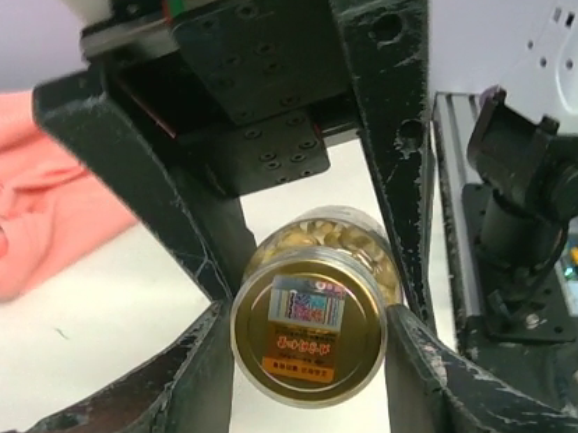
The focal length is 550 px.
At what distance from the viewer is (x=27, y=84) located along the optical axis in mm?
786

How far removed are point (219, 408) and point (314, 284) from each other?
35 mm

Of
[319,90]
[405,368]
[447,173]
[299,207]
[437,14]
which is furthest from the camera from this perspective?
[437,14]

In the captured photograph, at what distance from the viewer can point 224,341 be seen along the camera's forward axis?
0.408 ft

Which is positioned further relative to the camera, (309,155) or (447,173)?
(447,173)

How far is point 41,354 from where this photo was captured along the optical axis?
41.4 cm

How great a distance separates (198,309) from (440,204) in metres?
0.260

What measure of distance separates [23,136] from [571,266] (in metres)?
0.547

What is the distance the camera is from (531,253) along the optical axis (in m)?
0.430

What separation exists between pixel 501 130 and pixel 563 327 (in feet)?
0.521

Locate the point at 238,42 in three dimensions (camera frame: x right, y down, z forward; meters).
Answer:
(-0.013, -0.043, 0.140)

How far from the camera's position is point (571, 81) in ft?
1.115

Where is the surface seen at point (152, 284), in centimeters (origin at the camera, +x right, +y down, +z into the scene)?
(-11.5, 5.8, 46.8)

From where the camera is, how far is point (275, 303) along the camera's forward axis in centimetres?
13.2

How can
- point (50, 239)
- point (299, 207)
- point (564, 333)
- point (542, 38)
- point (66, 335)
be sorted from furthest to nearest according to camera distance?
1. point (299, 207)
2. point (50, 239)
3. point (66, 335)
4. point (564, 333)
5. point (542, 38)

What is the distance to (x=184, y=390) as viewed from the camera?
8.8 centimetres

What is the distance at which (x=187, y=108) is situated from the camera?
0.172 m

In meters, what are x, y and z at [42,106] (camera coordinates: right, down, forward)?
(-0.059, -0.026, 0.135)

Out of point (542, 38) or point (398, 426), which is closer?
point (398, 426)

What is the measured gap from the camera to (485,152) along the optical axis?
40.3 centimetres

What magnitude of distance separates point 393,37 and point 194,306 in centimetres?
35.4

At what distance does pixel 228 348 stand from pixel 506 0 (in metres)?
0.641

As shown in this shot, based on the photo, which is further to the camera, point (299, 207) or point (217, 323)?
point (299, 207)
